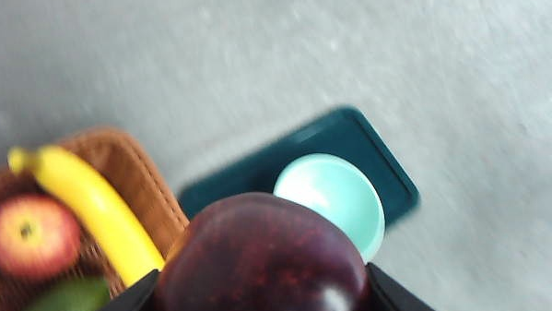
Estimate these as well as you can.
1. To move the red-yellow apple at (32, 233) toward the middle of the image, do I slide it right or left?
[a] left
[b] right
[b] right
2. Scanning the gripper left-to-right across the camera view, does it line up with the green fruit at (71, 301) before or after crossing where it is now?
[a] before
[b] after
[a] before
